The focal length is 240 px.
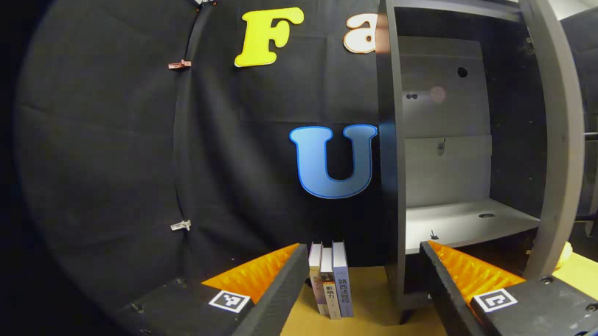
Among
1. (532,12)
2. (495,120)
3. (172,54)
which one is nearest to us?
(532,12)

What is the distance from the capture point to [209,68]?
2.842 feet

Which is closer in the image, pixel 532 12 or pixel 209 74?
pixel 532 12

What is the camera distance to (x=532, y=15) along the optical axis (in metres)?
0.21

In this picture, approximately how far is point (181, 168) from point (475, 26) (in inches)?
45.10

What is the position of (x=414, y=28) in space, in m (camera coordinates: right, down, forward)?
(0.295, -0.432, 0.477)

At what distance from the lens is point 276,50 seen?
835 millimetres

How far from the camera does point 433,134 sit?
0.59m

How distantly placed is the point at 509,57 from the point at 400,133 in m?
0.45

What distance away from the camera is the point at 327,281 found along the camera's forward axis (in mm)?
517

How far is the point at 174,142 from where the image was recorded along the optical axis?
866 millimetres

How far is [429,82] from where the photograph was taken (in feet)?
1.87

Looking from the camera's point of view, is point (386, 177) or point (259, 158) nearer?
point (386, 177)

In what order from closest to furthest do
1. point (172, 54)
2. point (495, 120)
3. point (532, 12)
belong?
point (532, 12) → point (495, 120) → point (172, 54)

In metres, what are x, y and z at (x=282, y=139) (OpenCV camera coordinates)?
(-0.062, -0.117, 0.873)

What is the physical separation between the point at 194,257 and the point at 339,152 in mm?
819

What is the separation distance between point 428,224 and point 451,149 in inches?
10.86

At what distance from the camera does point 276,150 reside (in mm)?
882

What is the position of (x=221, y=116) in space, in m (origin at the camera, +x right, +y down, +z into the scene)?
(-0.317, -0.217, 0.886)

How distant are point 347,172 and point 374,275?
0.47m

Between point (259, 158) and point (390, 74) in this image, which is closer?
point (390, 74)

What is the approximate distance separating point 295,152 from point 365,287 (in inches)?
24.33

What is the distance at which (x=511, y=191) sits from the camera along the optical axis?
452 millimetres
